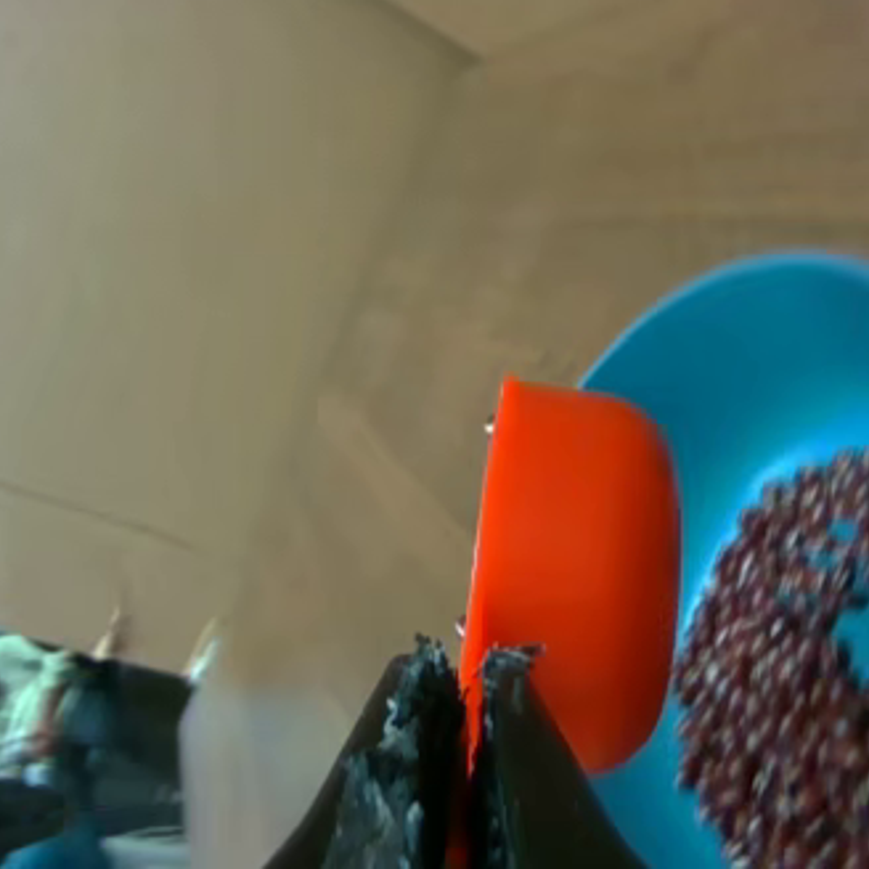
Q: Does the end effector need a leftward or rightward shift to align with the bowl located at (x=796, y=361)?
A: right
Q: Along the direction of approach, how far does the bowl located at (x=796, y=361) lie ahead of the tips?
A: 14.1 centimetres
